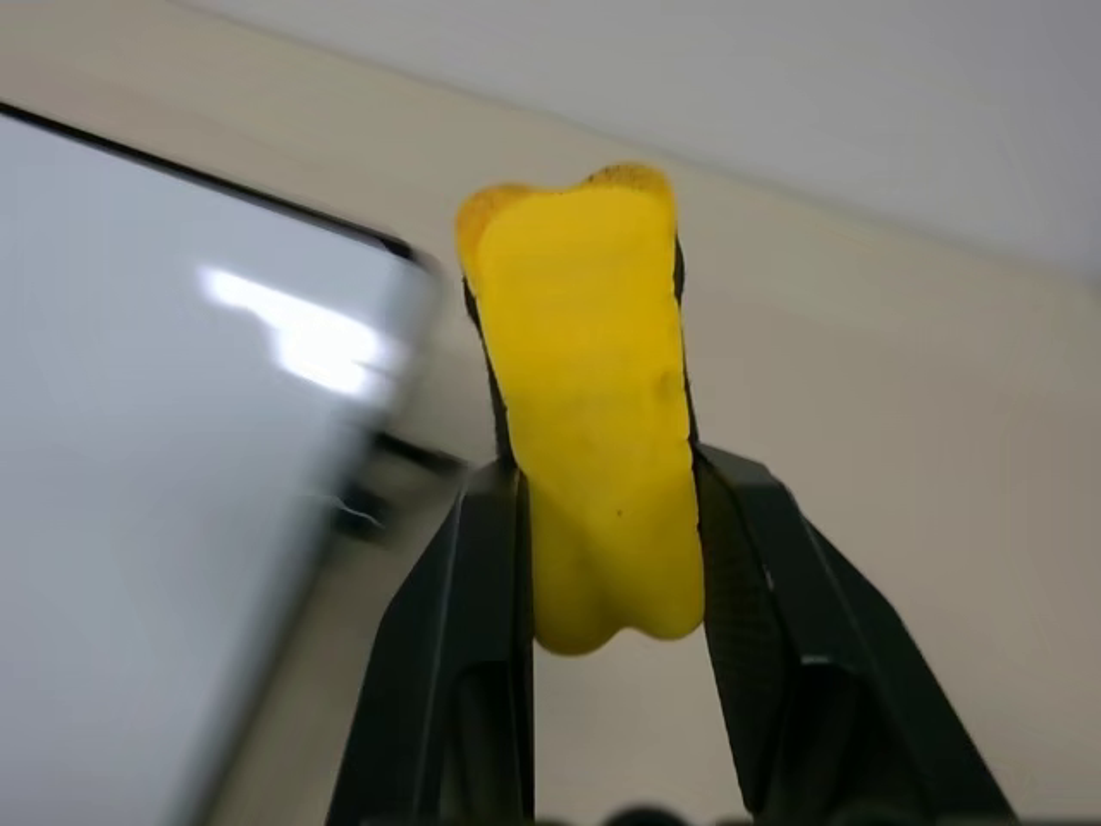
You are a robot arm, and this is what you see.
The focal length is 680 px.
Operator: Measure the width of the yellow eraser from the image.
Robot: 0.025m
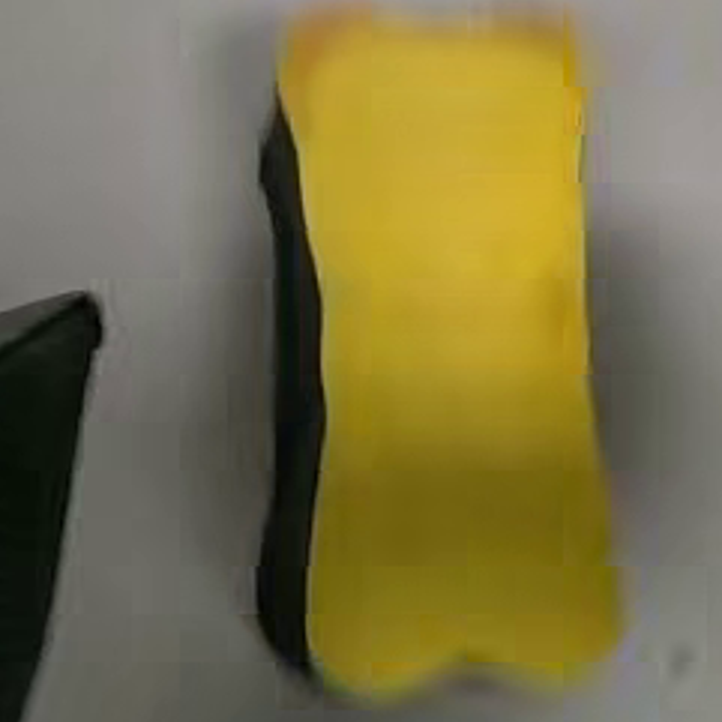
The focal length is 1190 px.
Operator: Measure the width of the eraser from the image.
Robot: 0.037m
